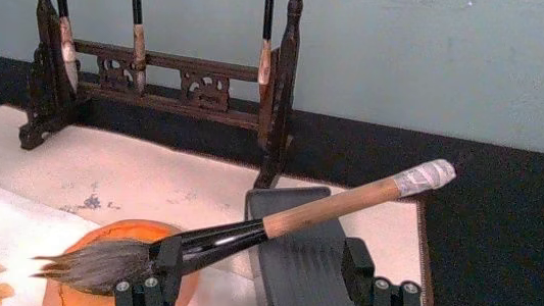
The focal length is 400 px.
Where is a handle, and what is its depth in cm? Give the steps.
Position in the image: (434, 173)
Opposite edges: (264, 226), (453, 168)
Apparent size = sqrt((453 - 264)**2 + (226 - 168)**2) = 198 px
Physical size ~ 11.5 cm
Distance = focal length * physical size / apparent size = 400 * 11.5 / 198 = 23.2 cm
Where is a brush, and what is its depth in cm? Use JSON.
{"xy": [91, 269], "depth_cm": 25.4}
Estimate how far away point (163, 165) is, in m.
0.397
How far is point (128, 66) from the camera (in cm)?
38.8
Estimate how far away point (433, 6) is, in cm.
42.9
